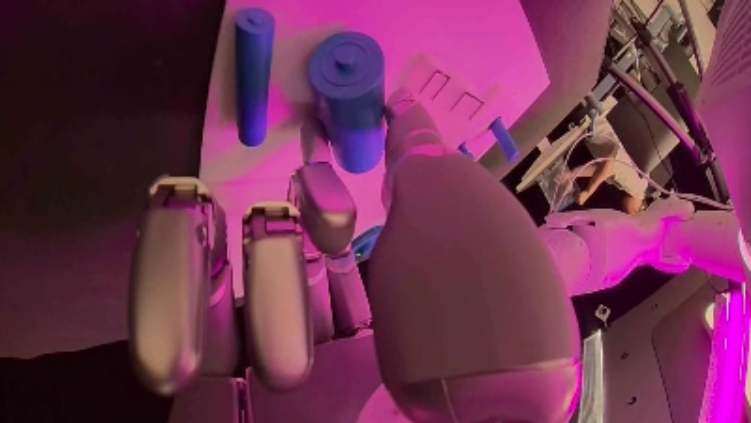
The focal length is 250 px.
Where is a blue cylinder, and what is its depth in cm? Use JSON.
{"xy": [254, 29], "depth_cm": 7.7}
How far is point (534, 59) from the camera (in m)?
0.22
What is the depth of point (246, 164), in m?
0.14
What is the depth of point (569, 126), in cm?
129.3
